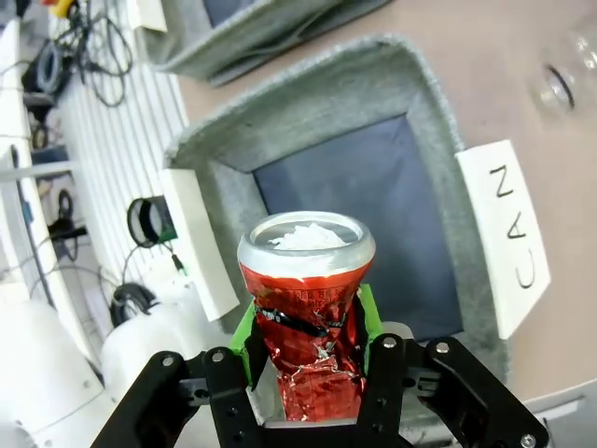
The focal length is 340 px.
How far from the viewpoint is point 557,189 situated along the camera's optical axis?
24.2 cm

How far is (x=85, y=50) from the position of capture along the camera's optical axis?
0.576 metres

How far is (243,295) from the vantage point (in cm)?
31.7

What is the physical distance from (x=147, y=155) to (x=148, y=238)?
7.00 inches

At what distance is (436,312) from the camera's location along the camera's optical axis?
301 mm

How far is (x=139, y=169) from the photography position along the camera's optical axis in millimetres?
600

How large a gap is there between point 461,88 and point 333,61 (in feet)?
0.428

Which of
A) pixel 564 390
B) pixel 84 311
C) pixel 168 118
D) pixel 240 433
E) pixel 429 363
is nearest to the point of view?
pixel 240 433

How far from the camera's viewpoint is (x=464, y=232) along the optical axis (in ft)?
0.869

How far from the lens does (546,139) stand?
0.237m

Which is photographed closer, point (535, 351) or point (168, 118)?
point (535, 351)

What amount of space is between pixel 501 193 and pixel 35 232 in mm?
855

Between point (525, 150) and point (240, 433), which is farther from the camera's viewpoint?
point (525, 150)

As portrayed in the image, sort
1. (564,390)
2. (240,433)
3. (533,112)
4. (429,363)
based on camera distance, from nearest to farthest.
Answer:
(240,433), (429,363), (533,112), (564,390)

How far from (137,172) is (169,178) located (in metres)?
0.402

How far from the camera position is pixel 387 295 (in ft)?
1.042

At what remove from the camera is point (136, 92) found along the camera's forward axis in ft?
1.864

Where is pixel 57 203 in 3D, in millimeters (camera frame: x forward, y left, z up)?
(653, 567, 65)

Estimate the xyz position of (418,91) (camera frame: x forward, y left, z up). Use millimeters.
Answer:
(250, -97, 113)

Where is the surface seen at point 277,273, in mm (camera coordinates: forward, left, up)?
(116, 7, -15)

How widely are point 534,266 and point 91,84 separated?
2.731 ft

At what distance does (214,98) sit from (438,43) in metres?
0.239

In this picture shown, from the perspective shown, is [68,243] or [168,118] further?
[68,243]
